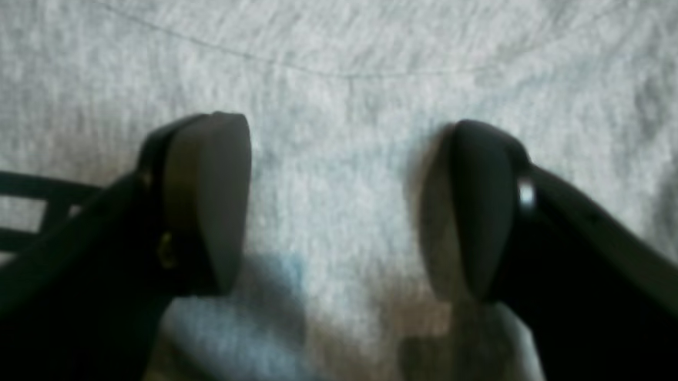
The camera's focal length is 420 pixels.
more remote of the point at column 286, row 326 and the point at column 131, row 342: point at column 286, row 326
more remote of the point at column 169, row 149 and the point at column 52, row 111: point at column 52, row 111
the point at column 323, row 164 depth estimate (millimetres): 128
